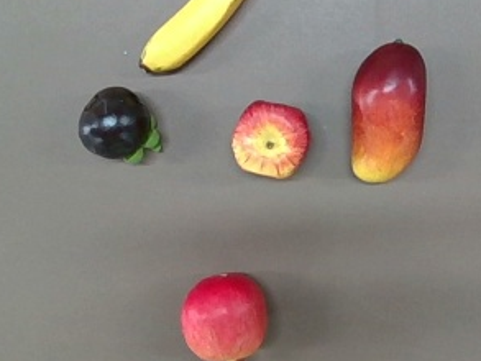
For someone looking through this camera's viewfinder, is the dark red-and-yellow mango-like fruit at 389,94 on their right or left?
right

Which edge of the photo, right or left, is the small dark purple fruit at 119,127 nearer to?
left

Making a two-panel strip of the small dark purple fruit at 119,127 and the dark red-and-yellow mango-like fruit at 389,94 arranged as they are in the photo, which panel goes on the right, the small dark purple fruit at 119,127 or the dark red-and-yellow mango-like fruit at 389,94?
the dark red-and-yellow mango-like fruit

